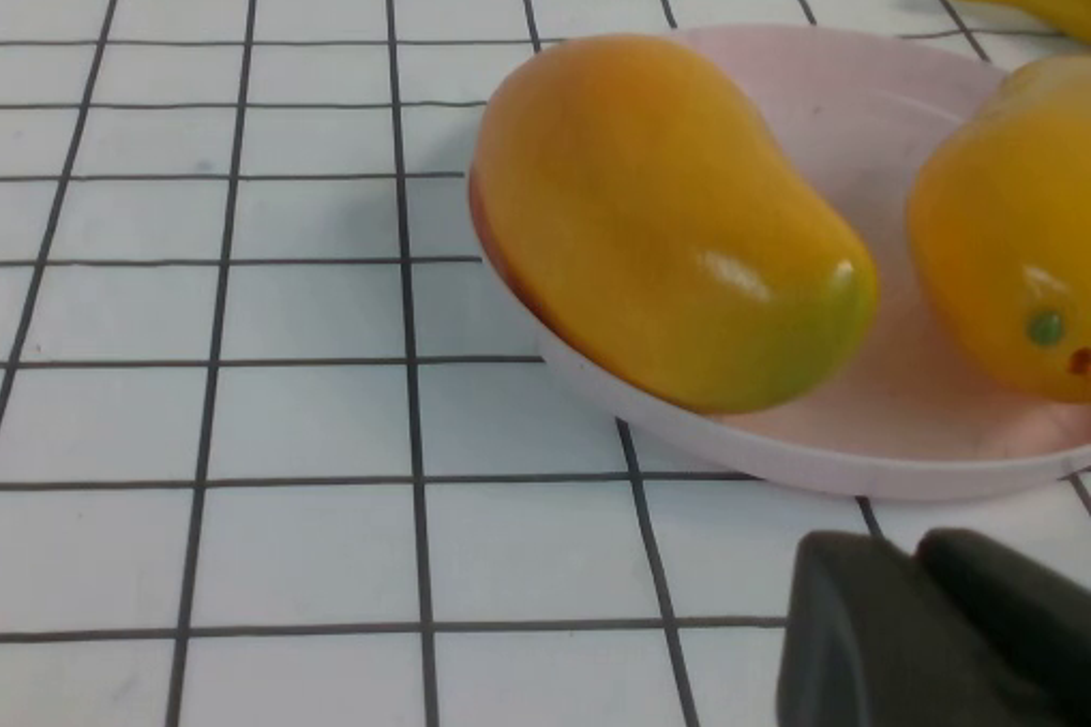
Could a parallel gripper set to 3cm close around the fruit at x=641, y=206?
No

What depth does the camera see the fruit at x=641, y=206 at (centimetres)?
26.8

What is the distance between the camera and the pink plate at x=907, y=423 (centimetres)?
29.7

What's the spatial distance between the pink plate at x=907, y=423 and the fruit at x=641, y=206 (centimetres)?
8.5

